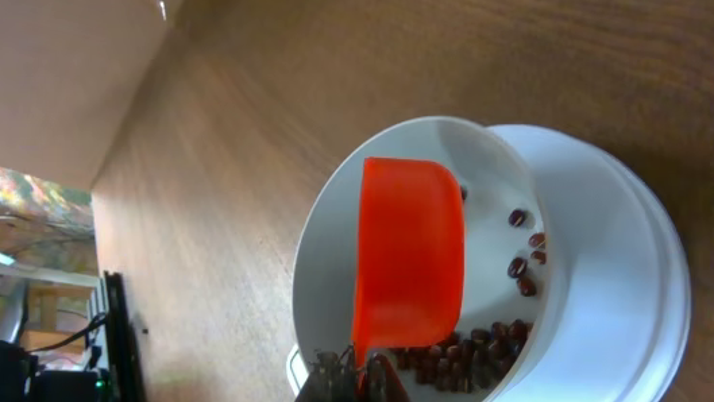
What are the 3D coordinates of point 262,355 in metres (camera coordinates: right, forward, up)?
(-0.075, 0.344, -0.123)

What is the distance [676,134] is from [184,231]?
0.477 m

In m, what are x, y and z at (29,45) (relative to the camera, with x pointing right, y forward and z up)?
(-0.550, 0.742, 0.261)

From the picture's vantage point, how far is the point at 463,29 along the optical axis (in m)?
0.298

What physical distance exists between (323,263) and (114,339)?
445 millimetres

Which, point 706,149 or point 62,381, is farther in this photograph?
point 62,381

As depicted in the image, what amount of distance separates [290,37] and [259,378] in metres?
0.340

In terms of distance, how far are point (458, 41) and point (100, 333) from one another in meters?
0.530

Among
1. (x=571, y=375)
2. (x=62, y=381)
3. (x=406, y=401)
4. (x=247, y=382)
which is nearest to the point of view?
(x=406, y=401)

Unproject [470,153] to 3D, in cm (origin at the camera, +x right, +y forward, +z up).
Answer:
(4.6, 17.7, 1.9)

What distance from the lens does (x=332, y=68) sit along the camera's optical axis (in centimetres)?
39.5

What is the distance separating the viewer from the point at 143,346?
50.5 centimetres

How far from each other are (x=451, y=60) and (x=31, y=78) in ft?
2.610

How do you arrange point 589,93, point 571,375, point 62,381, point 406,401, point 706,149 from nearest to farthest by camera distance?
point 406,401 → point 571,375 → point 706,149 → point 589,93 → point 62,381

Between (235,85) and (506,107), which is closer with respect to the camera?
(506,107)

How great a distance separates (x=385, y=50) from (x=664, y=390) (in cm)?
28.6

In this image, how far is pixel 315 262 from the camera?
20.8cm

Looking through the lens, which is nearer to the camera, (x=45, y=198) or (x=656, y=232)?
(x=656, y=232)

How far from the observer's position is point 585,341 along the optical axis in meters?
0.154

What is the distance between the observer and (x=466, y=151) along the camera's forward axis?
178 millimetres

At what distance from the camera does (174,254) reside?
515 mm

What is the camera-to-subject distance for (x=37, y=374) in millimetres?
438

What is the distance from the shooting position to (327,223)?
210 mm
